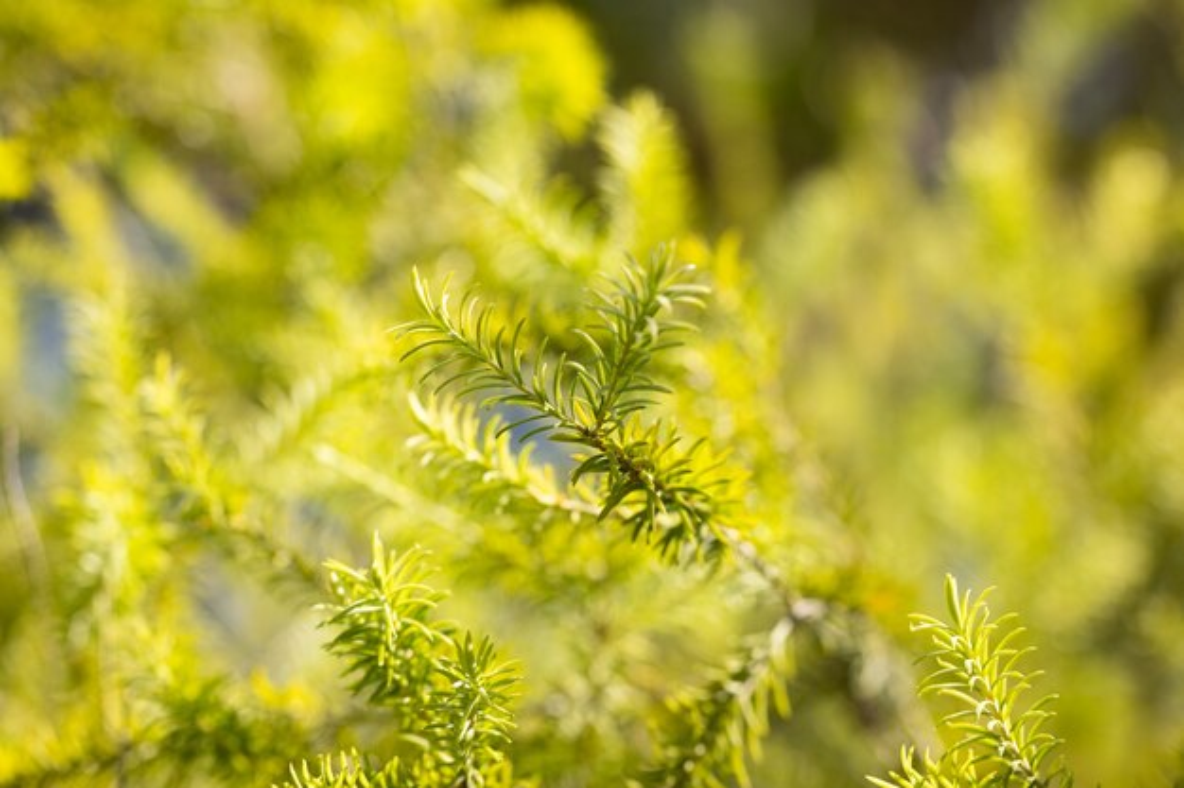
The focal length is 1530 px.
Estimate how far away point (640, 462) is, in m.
0.302
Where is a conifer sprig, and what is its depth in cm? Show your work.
Pixel: (594, 395)
Endpoints: (417, 274), (723, 539)
Span in pixels = √((723 - 417)² + (539 - 274)²) = 405 px
Real span ≈ 8.0 cm
Depth = focal length × real span / span in pixels = 1530 × 8.0 / 405 = 30.2 cm
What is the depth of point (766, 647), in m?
0.364
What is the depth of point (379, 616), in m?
0.314
